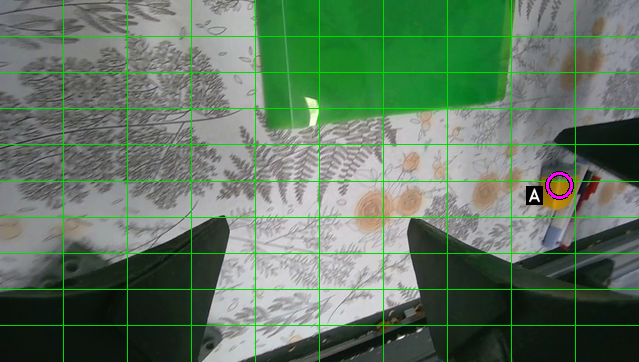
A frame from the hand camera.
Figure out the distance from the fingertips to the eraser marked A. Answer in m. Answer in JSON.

{"value_m": 0.360}

